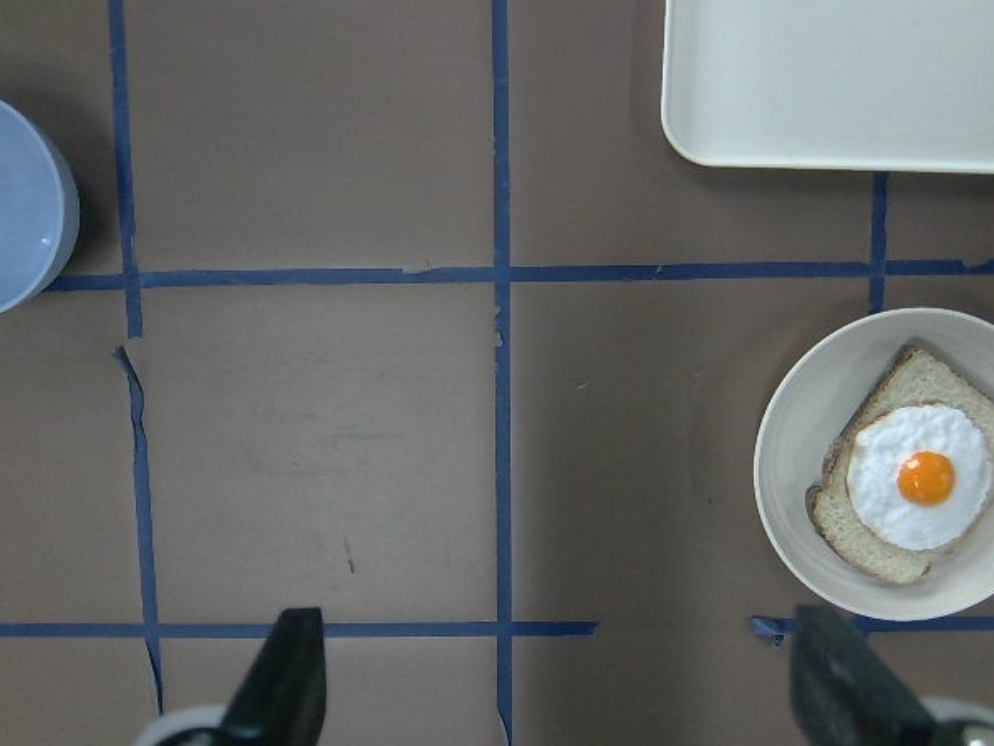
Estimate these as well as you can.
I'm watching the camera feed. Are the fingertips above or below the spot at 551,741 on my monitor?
above

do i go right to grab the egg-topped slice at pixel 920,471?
yes

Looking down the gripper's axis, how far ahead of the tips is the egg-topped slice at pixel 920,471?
30.8 centimetres

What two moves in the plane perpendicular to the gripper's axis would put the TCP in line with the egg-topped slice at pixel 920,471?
right by 24.8 centimetres / down by 5.1 centimetres

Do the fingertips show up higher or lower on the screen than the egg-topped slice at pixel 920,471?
lower

